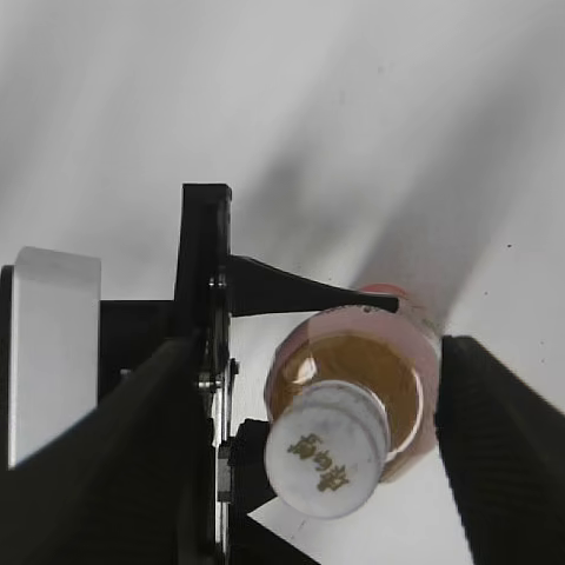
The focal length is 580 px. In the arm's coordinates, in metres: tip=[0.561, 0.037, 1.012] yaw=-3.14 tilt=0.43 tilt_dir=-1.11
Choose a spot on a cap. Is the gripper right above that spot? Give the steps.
Cap: pixel (328, 459)
Going straight down, the gripper lands at: (362, 321)
Error right in the image ~ -0.002 m
Error up in the image ~ -0.028 m
Image right, in the arm's axes = (cos(yaw), sin(yaw)) = (cos(-3.14), sin(-3.14)) = (-1.000, -0.002)
Image up, in the arm's axes = (-sin(yaw), cos(yaw)) = (0.002, -1.000)
Move = error right * image right + error up * image up = -0.002 * (-1.000, -0.002) + (-0.028) * (0.002, -1.000) = (0.002, 0.028) m
Goal = tip + move = (0.561, 0.037) + (0.002, 0.028) = (0.563, 0.065) m
Distance to move = sqrt(0.002**2 + 0.028**2) = 0.028 m
Lined up (within 0.02 m)? 0.028 >= 0.02, so no
